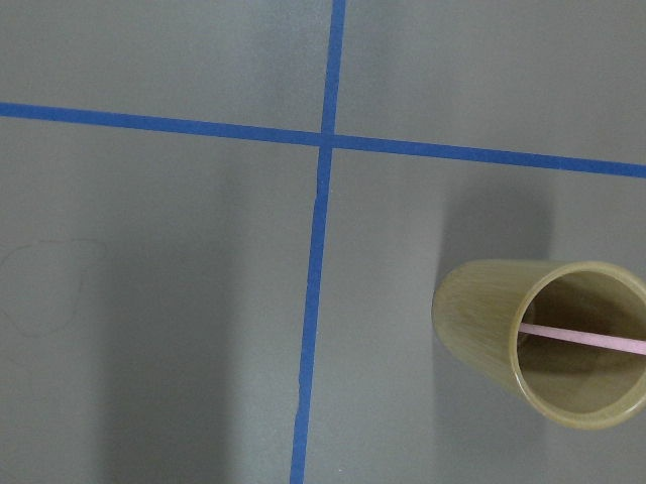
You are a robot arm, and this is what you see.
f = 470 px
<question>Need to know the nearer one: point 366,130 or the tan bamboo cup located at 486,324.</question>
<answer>The tan bamboo cup located at 486,324, I think.</answer>
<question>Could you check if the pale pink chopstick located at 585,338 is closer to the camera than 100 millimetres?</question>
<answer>No</answer>
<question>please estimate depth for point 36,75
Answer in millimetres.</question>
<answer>Point 36,75 sits about 339 millimetres away.</answer>
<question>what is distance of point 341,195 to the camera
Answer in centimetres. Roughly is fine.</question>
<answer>35 centimetres from the camera.</answer>
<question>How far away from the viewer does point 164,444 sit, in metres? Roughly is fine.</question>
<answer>It's 0.34 metres away.</answer>
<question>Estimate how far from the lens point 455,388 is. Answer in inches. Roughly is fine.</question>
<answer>The camera is 14 inches from point 455,388.</answer>
